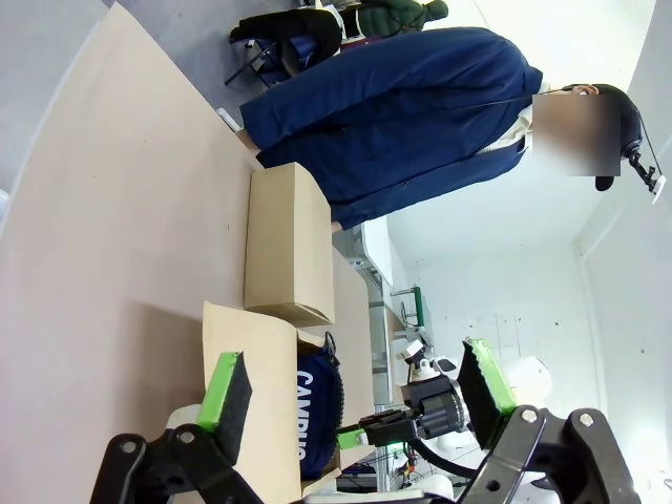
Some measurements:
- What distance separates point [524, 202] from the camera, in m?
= 3.331
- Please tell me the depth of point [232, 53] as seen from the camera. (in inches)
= 85.3
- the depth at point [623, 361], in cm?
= 248.1
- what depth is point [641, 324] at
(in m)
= 2.263
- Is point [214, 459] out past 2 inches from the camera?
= yes
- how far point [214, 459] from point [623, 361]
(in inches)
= 139.2
